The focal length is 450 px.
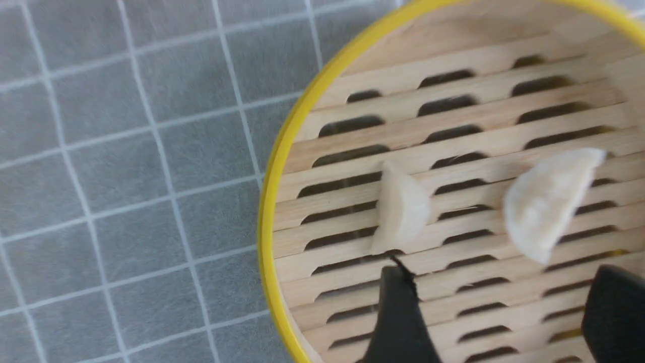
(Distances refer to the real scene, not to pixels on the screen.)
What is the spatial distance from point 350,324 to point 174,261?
105mm

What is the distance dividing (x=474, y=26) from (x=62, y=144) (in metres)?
0.220

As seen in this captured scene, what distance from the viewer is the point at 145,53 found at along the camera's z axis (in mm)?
243

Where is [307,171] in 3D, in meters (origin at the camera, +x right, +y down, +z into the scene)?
(-0.010, -0.008, 0.232)

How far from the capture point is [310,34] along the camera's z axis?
0.248 meters

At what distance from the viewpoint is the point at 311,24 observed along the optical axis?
0.811 feet

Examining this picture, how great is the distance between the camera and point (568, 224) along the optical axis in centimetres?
24.4

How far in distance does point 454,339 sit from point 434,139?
0.110 m

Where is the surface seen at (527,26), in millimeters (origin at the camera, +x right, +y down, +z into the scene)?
(95, -76, 215)

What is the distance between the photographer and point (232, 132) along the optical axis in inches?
9.97

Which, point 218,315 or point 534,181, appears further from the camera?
point 218,315

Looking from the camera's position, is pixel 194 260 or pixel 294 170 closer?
pixel 294 170

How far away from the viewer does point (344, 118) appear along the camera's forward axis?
9.16 inches

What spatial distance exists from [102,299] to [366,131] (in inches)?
6.89

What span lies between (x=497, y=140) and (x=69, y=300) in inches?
9.83

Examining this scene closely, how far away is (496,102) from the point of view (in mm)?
234

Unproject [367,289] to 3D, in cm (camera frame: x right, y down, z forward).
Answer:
(2.2, 5.4, 24.2)

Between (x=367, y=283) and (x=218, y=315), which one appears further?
(x=218, y=315)

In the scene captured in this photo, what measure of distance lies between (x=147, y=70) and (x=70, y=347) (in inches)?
6.37

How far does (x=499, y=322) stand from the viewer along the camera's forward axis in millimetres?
249

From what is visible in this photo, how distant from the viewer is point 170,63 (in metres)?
0.245
